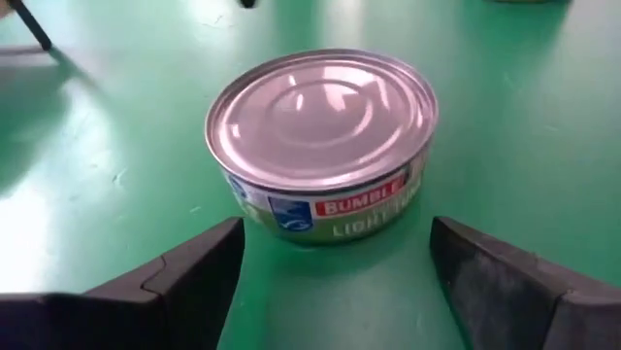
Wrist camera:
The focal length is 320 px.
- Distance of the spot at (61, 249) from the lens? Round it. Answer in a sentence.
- It's roughly 5 inches from the lens.
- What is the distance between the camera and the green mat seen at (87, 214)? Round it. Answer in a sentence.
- I'd say 5 inches.
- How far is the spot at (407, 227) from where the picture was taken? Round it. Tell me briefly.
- Approximately 5 inches.
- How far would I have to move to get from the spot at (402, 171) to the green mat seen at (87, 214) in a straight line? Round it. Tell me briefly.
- Just about 5 inches.
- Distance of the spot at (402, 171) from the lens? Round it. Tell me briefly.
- Looks like 4 inches.
